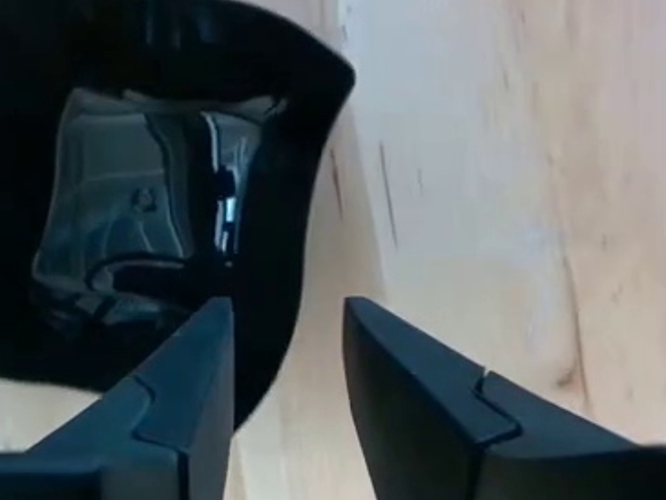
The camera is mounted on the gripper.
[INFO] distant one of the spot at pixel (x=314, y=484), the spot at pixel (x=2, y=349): the spot at pixel (x=314, y=484)
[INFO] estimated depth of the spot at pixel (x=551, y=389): 15.7 cm
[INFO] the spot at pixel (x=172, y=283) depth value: 14.8 cm
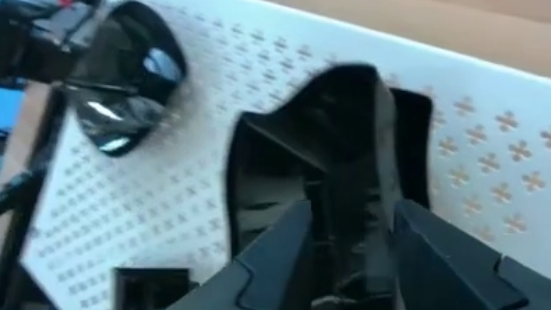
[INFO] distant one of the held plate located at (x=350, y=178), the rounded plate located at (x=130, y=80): the rounded plate
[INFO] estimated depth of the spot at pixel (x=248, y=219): 18.2 cm
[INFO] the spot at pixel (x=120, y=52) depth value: 26.5 cm
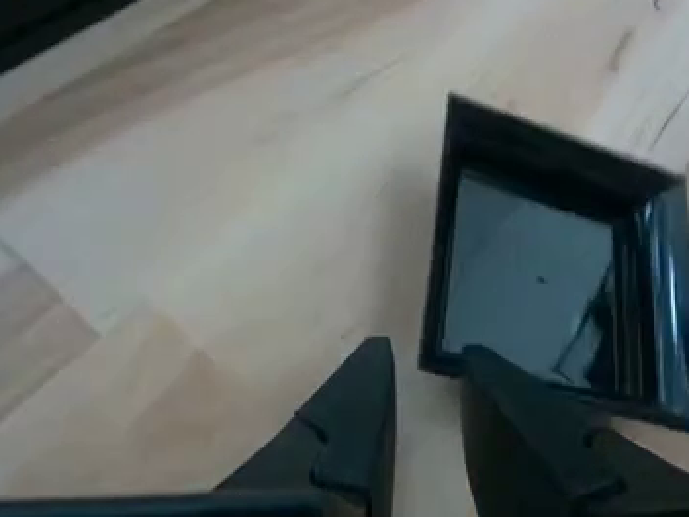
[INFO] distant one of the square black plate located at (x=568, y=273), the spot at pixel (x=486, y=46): the spot at pixel (x=486, y=46)
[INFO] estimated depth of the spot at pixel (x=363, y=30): 15.6 cm
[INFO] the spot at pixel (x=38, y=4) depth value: 12.5 cm
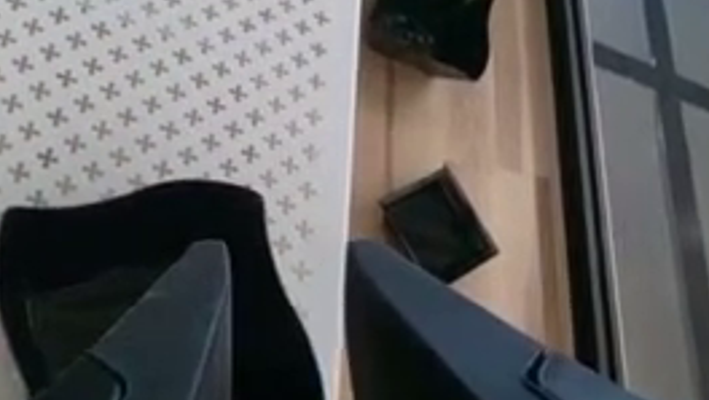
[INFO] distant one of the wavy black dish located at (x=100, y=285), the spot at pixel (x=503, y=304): the spot at pixel (x=503, y=304)
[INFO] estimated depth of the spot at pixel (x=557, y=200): 62.1 cm
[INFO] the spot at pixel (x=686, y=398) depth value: 187.2 cm
